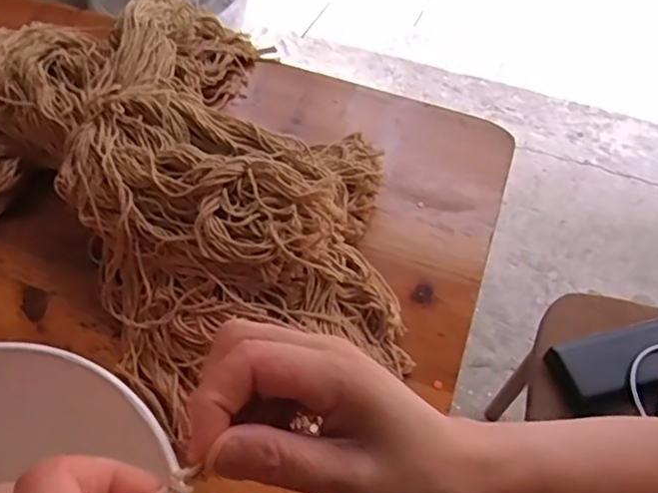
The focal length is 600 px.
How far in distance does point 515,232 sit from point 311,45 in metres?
0.752

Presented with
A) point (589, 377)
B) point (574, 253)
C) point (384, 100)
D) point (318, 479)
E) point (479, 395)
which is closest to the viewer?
point (318, 479)

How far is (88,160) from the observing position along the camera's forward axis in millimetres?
393

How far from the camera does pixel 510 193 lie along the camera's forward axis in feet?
4.492

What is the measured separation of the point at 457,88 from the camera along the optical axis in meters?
1.542

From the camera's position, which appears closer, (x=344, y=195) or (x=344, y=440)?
(x=344, y=440)

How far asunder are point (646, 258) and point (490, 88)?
553 mm

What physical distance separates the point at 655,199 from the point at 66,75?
1.345m

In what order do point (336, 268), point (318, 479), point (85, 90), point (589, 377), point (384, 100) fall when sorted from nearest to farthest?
1. point (318, 479)
2. point (336, 268)
3. point (85, 90)
4. point (384, 100)
5. point (589, 377)

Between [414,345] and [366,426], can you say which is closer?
[366,426]

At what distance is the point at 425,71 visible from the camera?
1581 mm

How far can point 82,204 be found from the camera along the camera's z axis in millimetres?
392

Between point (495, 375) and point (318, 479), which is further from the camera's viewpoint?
point (495, 375)

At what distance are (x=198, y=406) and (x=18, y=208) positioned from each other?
0.969 ft

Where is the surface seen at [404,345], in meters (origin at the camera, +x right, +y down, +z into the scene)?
(0.049, 0.065, 0.397)

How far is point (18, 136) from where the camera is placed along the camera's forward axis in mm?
441

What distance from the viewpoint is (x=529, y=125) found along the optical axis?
59.27 inches

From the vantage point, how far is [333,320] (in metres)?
0.376

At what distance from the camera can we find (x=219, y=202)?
1.207 feet

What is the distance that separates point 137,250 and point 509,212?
112.0 cm

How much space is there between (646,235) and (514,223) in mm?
266

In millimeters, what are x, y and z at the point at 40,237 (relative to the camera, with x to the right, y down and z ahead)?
(-212, -7, 427)

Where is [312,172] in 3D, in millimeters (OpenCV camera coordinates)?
(-13, -53, 422)
